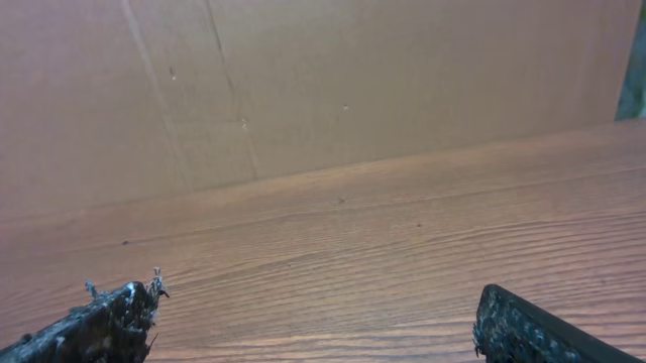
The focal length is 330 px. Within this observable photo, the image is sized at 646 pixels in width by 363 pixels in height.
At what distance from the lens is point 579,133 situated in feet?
1.87

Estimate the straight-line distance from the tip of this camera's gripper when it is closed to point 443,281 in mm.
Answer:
275

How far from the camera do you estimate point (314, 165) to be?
64.5 centimetres

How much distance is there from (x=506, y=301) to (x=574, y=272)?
30.4cm

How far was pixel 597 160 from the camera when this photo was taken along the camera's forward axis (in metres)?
0.48

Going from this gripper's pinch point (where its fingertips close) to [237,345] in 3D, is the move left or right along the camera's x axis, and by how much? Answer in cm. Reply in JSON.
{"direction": "left", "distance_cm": 7.8}

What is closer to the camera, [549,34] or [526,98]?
[549,34]

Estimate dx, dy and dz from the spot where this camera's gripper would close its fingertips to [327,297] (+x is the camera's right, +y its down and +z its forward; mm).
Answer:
(8, 88, 245)

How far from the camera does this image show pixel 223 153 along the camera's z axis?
0.64m

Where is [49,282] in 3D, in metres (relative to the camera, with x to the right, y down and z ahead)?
(-0.389, 0.149, 0.466)

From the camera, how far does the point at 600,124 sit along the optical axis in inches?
23.18

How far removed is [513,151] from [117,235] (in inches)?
27.20

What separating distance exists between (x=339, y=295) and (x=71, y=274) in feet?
1.34

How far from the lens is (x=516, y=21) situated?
0.53 metres

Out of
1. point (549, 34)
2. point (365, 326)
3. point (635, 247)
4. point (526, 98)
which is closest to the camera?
point (365, 326)

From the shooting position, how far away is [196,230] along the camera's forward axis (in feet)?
1.71

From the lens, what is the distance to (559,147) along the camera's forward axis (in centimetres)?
53.7

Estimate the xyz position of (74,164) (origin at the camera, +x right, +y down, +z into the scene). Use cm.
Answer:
(-50.0, -3.0, 65.9)

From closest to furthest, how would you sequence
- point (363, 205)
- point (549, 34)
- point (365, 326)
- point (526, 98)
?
point (365, 326)
point (363, 205)
point (549, 34)
point (526, 98)

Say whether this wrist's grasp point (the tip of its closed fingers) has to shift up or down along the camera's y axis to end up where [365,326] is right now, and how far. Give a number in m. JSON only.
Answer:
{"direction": "down", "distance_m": 0.100}

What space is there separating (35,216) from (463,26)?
3.084 ft

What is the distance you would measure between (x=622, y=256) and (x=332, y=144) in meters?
0.44

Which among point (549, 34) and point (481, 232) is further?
point (549, 34)

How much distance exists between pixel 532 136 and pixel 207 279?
601mm

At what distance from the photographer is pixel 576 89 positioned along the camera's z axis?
1.868 feet

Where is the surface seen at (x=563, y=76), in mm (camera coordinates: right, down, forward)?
(422, -179, 561)
